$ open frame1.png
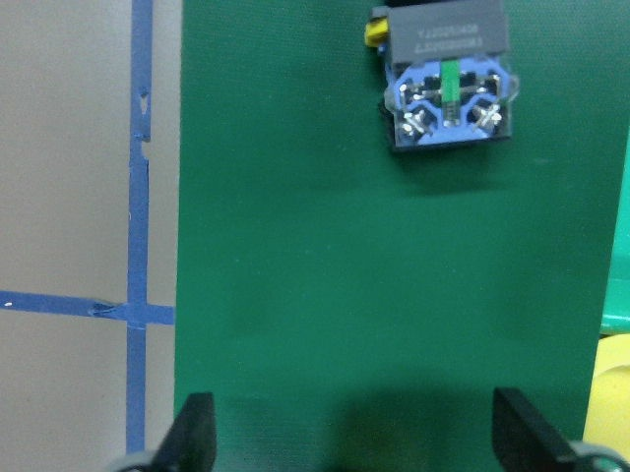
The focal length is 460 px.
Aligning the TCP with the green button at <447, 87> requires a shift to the right.
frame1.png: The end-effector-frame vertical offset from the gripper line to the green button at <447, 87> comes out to 10.2 centimeters up.
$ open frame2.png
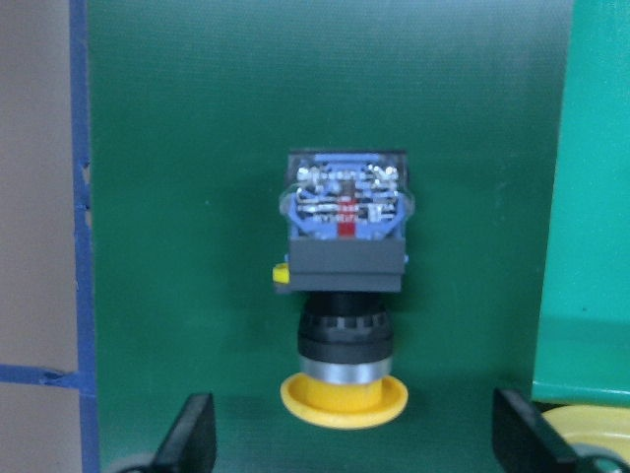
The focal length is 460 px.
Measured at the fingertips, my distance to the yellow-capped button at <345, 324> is 4.7 centimeters.
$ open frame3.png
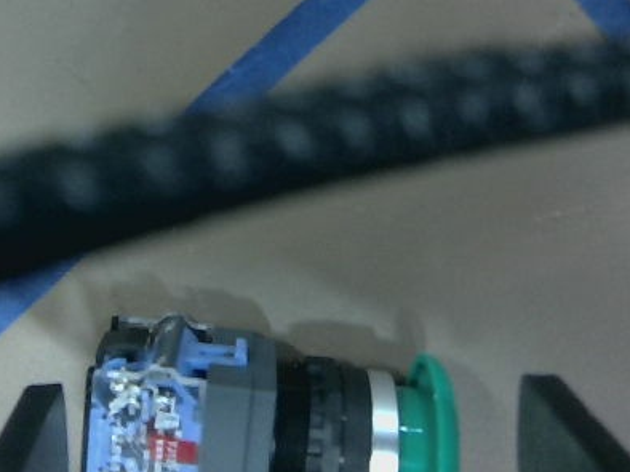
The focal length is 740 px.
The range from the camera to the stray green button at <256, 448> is 15.5 centimeters.
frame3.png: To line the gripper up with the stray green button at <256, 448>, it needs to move 0.6 centimeters left.
